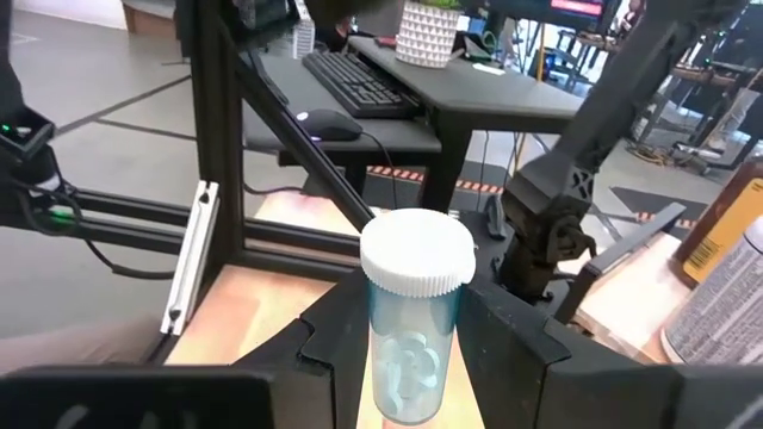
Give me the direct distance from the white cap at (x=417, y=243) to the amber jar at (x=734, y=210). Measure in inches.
12.9 in.

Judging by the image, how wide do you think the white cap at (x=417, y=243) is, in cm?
2.6 cm.

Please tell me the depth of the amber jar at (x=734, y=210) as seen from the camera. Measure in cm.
28.9 cm.

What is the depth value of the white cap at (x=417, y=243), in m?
0.091 m.

